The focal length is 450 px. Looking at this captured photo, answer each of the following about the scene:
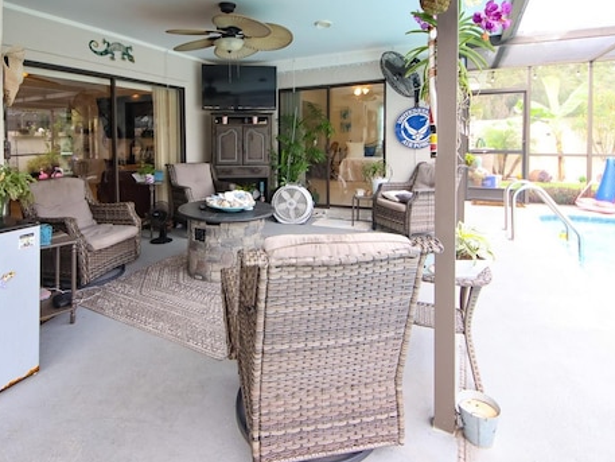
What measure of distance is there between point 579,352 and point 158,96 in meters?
5.89

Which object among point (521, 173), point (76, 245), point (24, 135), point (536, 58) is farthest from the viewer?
point (521, 173)

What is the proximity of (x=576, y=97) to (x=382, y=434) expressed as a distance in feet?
34.1

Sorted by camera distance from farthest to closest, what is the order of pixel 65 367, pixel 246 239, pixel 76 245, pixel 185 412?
pixel 246 239, pixel 76 245, pixel 65 367, pixel 185 412

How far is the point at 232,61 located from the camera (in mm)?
7011

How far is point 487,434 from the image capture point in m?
1.79

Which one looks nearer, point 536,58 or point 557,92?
point 536,58

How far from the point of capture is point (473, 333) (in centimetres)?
291

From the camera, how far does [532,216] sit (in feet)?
25.0

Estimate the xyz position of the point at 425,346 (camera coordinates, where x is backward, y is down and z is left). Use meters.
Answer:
(-2.76, 0.70, -0.70)

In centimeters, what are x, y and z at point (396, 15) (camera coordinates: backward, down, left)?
(-519, -241, -97)

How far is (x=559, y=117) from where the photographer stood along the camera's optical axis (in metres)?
10.0

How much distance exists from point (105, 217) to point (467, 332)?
3402 millimetres

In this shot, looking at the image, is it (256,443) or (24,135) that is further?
(24,135)

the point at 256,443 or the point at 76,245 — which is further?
the point at 76,245

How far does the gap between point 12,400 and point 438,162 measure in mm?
2177

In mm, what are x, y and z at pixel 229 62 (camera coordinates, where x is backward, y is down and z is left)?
(-6987, -2628, 1237)

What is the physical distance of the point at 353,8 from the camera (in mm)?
4913

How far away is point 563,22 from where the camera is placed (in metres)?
5.48

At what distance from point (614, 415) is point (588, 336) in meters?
0.96

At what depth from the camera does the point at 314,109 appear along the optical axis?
7.62 meters

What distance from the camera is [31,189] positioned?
3.69 meters

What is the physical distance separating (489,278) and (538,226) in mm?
5104
